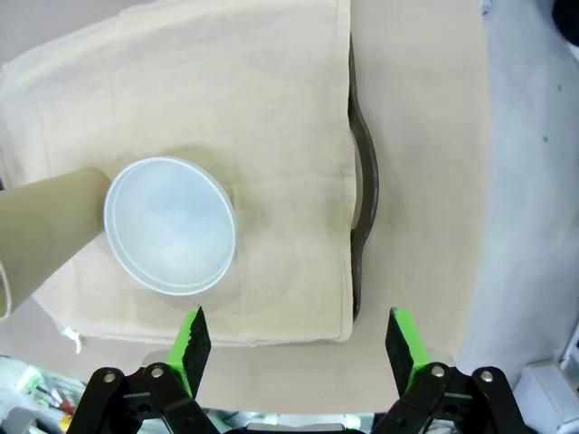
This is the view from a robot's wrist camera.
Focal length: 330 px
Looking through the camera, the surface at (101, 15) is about 0.233 m away.
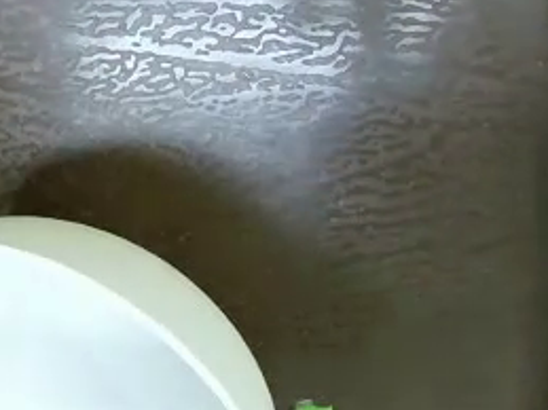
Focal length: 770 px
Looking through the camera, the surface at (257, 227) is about 0.174 m away.
